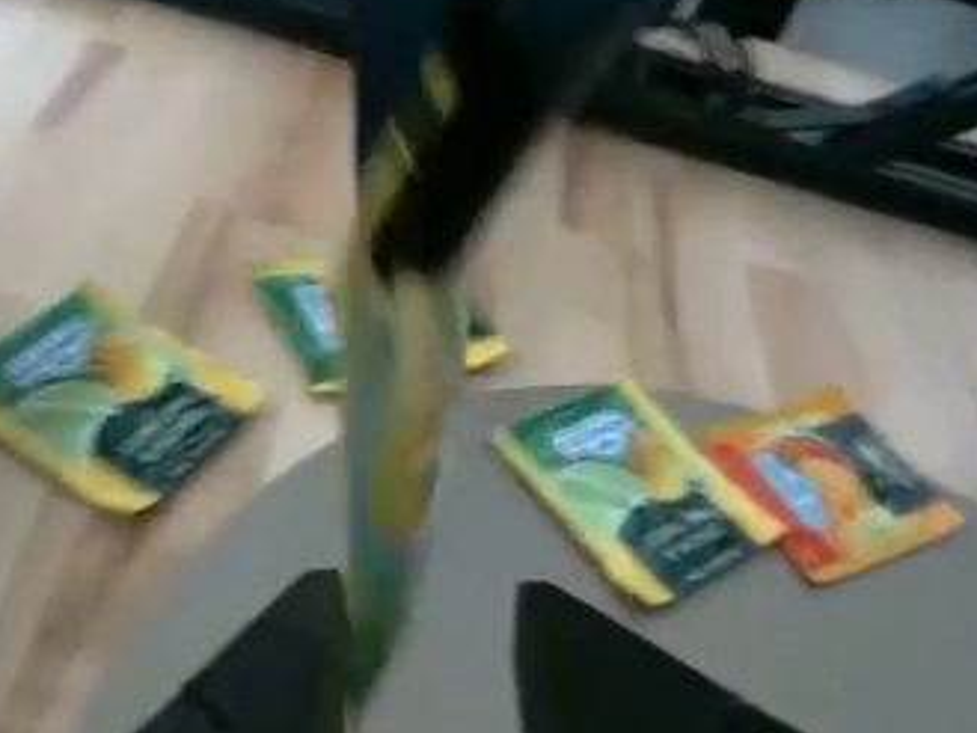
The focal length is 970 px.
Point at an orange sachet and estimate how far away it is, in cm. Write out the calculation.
Position in the image: (806, 455)
Endpoints: (767, 416), (892, 555)
Size in the image = √((892 - 767)² + (555 - 416)²) = 187 px
Real size ≈ 6.3 cm
Depth = focal length · real size / size in the image = 970 · 6.3 / 187 = 32.7 cm
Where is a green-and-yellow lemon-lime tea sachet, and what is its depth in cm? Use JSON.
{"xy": [99, 399], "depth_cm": 28.7}
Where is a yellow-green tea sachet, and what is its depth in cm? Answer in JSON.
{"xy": [292, 280], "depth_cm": 34.5}
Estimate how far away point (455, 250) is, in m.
0.101
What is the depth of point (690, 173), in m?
0.466
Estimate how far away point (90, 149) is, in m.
0.376
